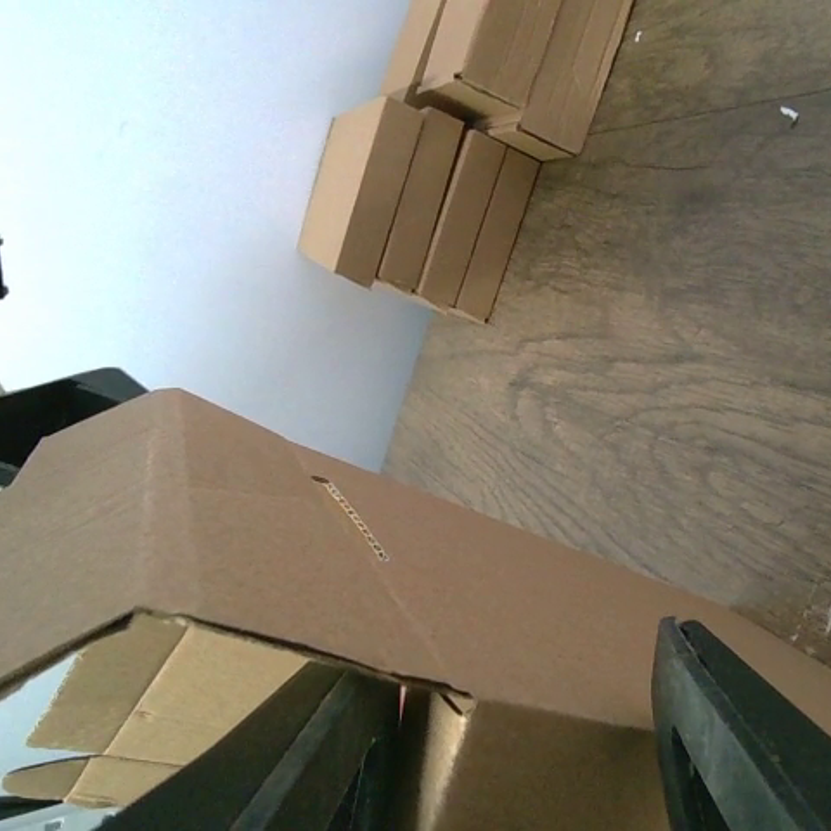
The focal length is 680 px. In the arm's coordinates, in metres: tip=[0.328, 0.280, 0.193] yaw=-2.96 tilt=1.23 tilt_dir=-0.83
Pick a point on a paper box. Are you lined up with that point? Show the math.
Paper box: at (490, 42)
Where the gripper would land, going straight down: (527, 659)
Error right in the image ≈ -0.161 m
Error up in the image ≈ 0.410 m
Image right, in the arm's axes = (cos(yaw), sin(yaw)) = (cos(-2.96), sin(-2.96)) = (-0.984, -0.181)
Image up, in the arm's axes = (-sin(yaw), cos(yaw)) = (0.181, -0.984)
Move = error right × image right + error up × image up = -0.161 × (-0.984, -0.181) + 0.410 × (0.181, -0.984) = (0.233, -0.374) m
Goal = tip + move = (0.328, 0.280) + (0.233, -0.374) = (0.561, -0.094) m
Length of the move = √(0.233² + (-0.374)²) = 0.441 m
Lined up (within 0.02 m)? 0.441 ≥ 0.02, so no
